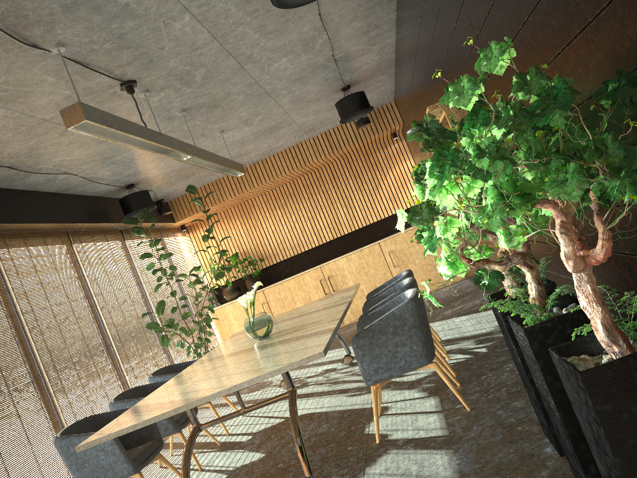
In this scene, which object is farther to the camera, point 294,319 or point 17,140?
point 294,319

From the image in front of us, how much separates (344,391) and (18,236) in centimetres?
414

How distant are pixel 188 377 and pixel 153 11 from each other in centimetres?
299

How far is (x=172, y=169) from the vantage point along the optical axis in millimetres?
8277

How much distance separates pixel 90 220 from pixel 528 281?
21.5ft

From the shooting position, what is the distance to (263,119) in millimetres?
7631

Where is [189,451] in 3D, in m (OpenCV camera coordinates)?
(-0.96, 1.57, 4.08)

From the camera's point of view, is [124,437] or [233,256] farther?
[233,256]

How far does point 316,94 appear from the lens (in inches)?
295

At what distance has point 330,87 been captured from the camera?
7415mm

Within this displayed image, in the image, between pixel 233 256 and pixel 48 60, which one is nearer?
pixel 48 60

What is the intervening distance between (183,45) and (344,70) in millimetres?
2882

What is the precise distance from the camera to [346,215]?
36.7 ft

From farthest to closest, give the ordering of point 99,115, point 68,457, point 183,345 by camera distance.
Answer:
1. point 183,345
2. point 68,457
3. point 99,115

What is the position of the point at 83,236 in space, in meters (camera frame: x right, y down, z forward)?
(-3.28, -0.03, 7.71)

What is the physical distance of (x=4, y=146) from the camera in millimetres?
5021

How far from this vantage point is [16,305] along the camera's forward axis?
5942 mm

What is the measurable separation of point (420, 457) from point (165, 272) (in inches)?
247

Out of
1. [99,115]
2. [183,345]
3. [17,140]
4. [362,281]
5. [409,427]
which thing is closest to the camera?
[99,115]

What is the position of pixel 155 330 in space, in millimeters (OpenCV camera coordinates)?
(-2534, 1414, 8561)

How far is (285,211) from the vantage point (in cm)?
1134

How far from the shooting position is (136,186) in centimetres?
839

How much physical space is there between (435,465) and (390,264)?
7.13 metres
